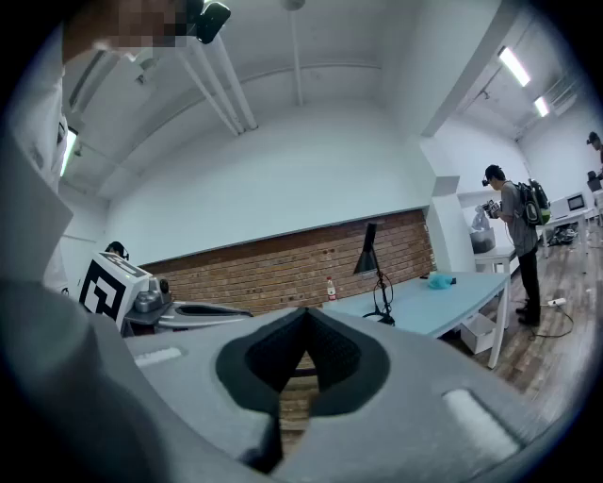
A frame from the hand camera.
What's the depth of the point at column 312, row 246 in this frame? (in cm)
The point at column 312, row 246 sits about 128.9 centimeters away.
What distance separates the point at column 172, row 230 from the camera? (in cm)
Somewhere near 129.6 centimeters.
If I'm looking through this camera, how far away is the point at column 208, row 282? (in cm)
It's about 129.9 centimeters away.
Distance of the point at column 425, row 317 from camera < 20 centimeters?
nope
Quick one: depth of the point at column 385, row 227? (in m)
1.270 meters or so.
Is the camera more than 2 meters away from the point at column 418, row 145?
nope
